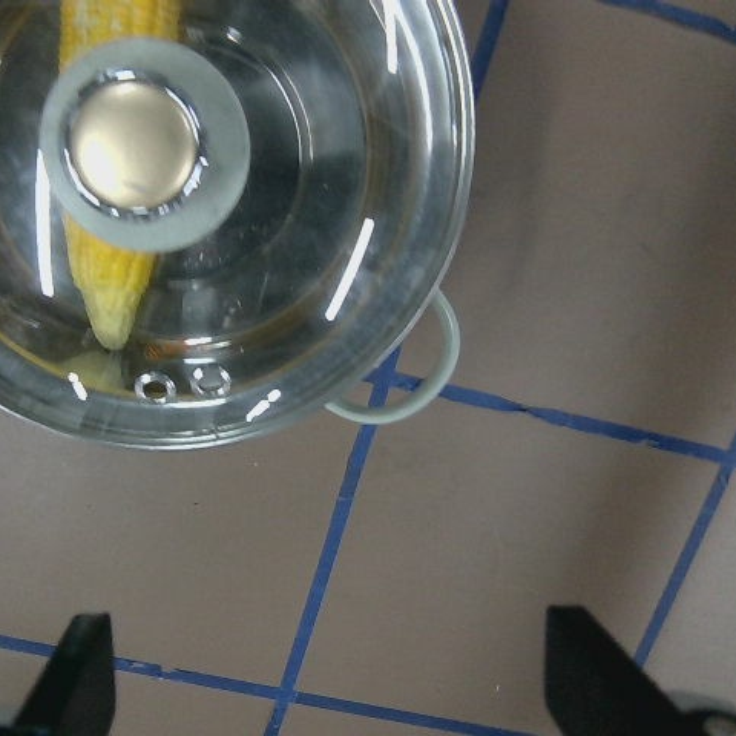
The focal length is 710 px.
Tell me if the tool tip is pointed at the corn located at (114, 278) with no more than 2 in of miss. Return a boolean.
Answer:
false
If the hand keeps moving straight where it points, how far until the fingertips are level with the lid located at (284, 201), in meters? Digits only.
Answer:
0.230
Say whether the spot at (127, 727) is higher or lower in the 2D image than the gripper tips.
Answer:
lower
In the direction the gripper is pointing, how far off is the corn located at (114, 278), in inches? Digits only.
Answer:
6.4
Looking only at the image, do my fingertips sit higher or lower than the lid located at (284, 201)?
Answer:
lower
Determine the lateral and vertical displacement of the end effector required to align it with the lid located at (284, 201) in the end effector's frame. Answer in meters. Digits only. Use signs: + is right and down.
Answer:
[-0.006, -0.121]
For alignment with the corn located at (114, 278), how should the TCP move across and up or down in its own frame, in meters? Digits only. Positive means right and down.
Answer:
[-0.081, -0.080]
